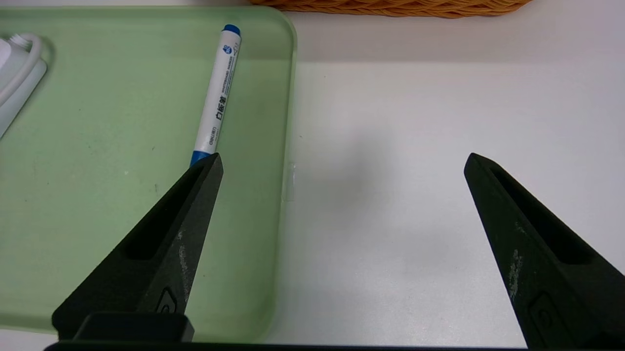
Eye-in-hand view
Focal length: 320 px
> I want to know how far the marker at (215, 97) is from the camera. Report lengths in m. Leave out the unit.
0.252
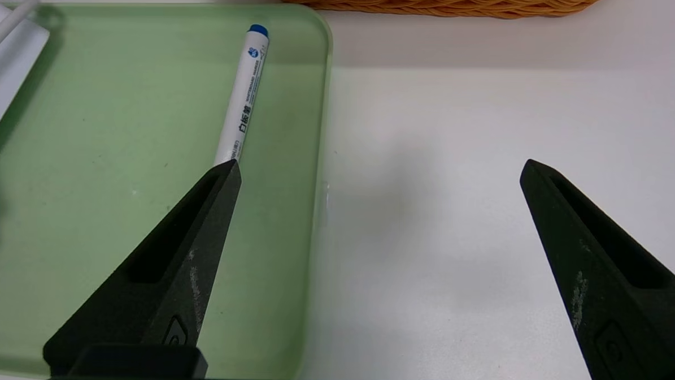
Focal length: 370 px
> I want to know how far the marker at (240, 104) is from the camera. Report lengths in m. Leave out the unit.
0.258
